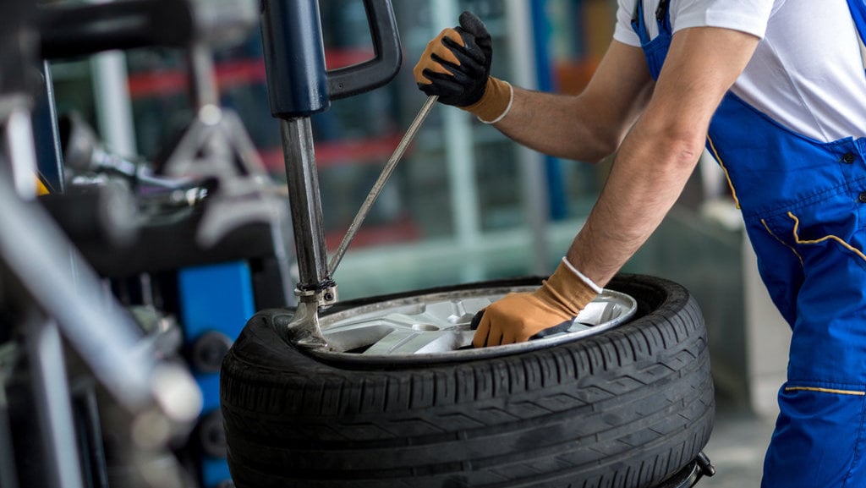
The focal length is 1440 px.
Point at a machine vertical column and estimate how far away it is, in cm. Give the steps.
Location: (304, 202)
Edges: (295, 118), (326, 299)
Size in the image = √((326 − 295)² + (299 − 118)²) = 184 px
Physical size ≈ 22.2 cm
Distance from the camera = focal length × physical size / size in the image = 1440 × 22.2 / 184 = 173.7 cm
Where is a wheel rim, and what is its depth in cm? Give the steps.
Location: (447, 327)
Edges: (323, 336), (635, 309)
Size in the image = √((635 − 323)² + (336 − 309)²) = 313 px
Physical size ≈ 42.5 cm
Distance from the camera = focal length × physical size / size in the image = 1440 × 42.5 / 313 = 195.5 cm
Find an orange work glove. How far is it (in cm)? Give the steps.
Location: (535, 309)
Edges: (472, 339), (591, 282)
Size in the image = √((591 − 472)² + (339 − 282)²) = 132 px
Physical size ≈ 16.8 cm
Distance from the camera = focal length × physical size / size in the image = 1440 × 16.8 / 132 = 183.3 cm
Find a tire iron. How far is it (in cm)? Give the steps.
Location: (380, 182)
Edges: (328, 274), (434, 95)
Size in the image = √((434 − 328)² + (274 − 95)²) = 208 px
Physical size ≈ 27.1 cm
Distance from the camera = focal length × physical size / size in the image = 1440 × 27.1 / 208 = 187.6 cm
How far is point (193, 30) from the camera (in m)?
1.45
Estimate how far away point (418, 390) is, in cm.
159.7
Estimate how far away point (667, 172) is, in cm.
184.8
